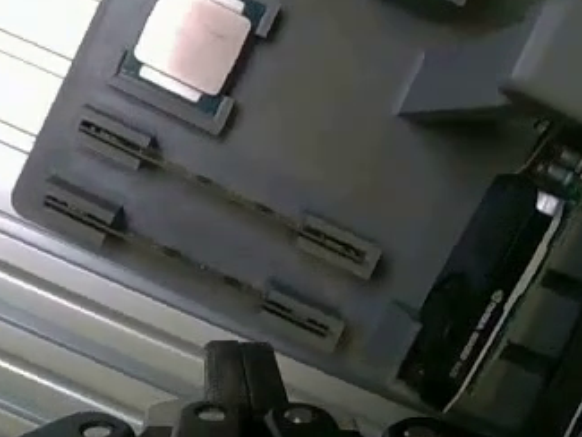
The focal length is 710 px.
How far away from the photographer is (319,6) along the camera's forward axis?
0.319m

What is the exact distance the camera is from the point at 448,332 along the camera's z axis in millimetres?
280

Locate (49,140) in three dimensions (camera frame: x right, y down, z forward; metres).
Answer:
(-0.111, -0.036, 0.312)

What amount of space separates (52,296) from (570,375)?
0.240 meters

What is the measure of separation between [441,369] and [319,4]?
0.164 meters

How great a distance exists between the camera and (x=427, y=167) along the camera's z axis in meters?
0.333

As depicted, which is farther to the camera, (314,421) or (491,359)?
(491,359)

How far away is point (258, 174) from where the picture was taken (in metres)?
0.324

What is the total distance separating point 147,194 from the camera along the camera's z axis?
0.319 m

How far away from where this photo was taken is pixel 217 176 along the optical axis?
0.322 meters

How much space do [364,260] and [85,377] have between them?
144mm

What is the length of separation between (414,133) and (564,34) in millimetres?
141

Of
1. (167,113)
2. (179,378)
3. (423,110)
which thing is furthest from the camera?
(179,378)

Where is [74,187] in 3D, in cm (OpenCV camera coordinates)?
(-9.7, -1.4, 30.6)

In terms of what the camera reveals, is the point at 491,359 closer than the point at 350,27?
Yes

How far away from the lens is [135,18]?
0.309 metres

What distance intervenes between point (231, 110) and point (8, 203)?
115 millimetres

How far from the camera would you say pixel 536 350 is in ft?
1.177

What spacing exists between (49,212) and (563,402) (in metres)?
0.245

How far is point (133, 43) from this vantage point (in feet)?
1.012

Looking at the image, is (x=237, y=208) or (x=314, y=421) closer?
(x=314, y=421)

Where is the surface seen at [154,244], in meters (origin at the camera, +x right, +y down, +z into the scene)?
(-0.063, 0.012, 0.321)

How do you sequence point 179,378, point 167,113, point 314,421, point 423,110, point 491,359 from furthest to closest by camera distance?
1. point 179,378
2. point 167,113
3. point 423,110
4. point 491,359
5. point 314,421
